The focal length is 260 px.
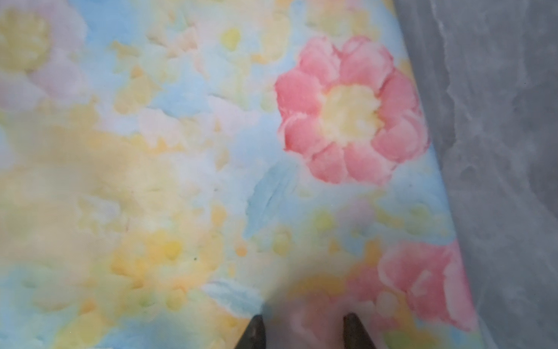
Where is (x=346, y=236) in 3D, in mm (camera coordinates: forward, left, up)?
(90, -25, -21)

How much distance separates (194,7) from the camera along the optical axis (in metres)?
0.09

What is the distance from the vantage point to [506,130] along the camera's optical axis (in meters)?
0.09

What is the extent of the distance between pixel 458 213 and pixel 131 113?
12.4 centimetres

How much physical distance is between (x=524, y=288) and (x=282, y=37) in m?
0.12

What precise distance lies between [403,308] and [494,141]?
68 millimetres

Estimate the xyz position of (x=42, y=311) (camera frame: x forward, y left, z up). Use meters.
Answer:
(0.104, 0.087, -0.048)

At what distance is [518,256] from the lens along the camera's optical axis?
8.8 cm

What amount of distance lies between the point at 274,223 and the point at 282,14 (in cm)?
6.5

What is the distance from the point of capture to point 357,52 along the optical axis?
8.3 centimetres

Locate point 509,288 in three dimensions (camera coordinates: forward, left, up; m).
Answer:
(0.088, -0.088, -0.041)

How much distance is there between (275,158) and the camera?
0.09 meters

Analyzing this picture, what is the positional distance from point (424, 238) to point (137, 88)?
0.371 feet

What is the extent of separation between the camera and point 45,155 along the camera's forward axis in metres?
0.10

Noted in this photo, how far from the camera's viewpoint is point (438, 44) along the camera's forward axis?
9.4cm

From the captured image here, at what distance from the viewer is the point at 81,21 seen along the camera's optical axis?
0.325 ft

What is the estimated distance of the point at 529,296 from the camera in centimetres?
8.7

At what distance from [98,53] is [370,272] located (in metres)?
0.12
